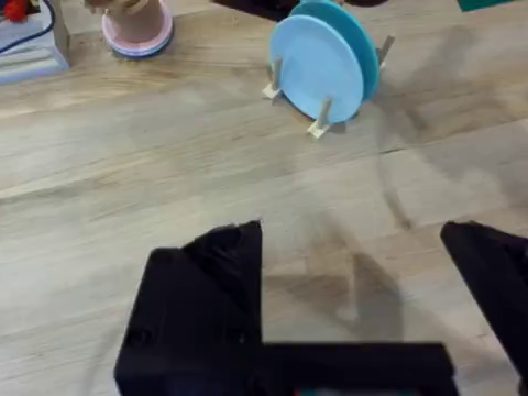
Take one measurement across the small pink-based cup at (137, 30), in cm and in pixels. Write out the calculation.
Real size ≈ 7.8 cm
Edges: (107, 43), (170, 17)
Size in the image = √((170 - 107)² + (43 - 17)²) = 68 px
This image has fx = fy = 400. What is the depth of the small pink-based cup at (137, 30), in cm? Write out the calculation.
Distance from the camera = focal length · real size / size in the image = 400 · 7.8 / 68 = 45.9 cm
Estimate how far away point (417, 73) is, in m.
0.479
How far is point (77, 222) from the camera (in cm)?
41.1
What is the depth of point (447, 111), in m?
0.467
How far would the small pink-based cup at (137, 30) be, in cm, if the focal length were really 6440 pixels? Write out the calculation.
Distance from the camera = focal length · real size / size in the image = 6440 · 7.8 / 68 = 738.7 cm
